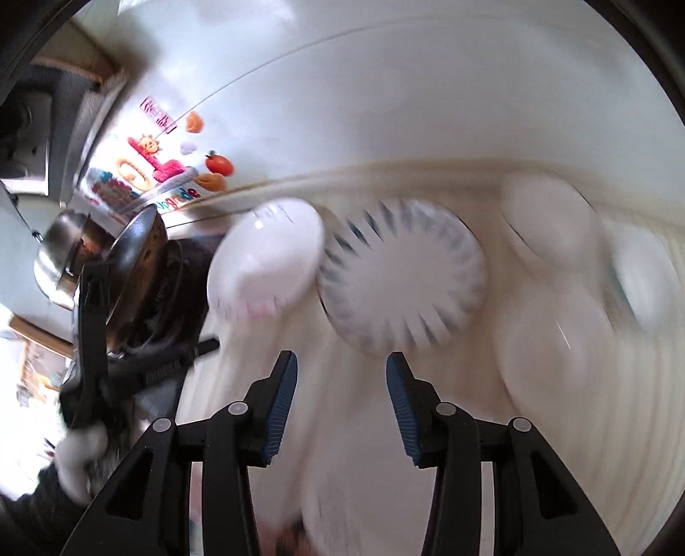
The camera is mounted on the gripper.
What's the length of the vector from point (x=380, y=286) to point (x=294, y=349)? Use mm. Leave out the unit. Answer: 121
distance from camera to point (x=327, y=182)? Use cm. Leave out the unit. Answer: 36.7
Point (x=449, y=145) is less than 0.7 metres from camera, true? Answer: yes
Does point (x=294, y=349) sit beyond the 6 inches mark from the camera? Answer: yes
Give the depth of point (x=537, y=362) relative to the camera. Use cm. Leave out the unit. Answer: 19.4
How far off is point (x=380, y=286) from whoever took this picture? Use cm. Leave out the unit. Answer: 28.8
